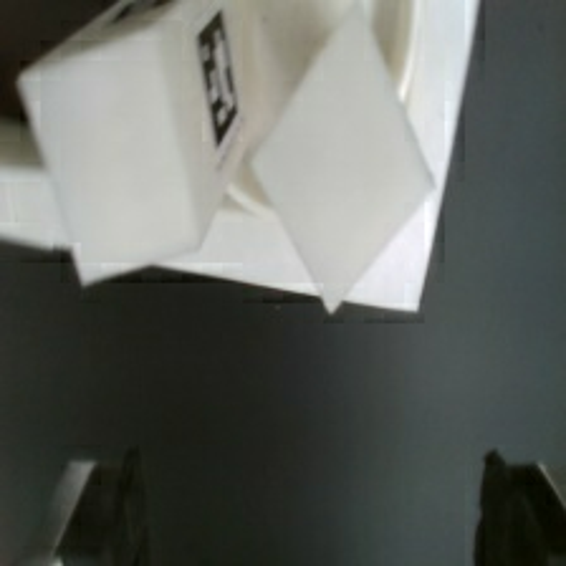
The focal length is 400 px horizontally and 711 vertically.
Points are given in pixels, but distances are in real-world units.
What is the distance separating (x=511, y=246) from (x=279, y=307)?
12.8 centimetres

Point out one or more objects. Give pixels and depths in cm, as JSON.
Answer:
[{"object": "tagged leg", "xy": [147, 127], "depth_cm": 10.3}]

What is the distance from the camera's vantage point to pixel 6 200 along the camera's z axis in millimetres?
175

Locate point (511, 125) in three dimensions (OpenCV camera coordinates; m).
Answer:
(0.110, -0.042, 0.197)

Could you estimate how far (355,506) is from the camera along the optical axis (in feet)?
0.914

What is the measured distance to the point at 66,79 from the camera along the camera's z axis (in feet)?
0.325

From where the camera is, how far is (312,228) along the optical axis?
11.1 cm

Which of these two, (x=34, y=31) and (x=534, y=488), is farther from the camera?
(x=34, y=31)

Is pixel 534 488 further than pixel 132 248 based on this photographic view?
No

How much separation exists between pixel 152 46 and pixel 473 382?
0.219m

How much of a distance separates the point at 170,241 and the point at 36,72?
0.039 metres

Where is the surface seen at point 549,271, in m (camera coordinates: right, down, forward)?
(0.145, -0.002, 0.222)

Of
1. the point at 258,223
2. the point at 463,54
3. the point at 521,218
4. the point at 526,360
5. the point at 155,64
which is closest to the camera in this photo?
the point at 155,64

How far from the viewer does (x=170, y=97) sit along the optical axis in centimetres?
10.2

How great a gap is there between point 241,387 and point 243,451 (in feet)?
0.100

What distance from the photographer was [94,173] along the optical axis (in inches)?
4.19

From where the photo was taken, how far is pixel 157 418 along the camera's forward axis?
255mm

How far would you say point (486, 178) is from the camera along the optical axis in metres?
0.206
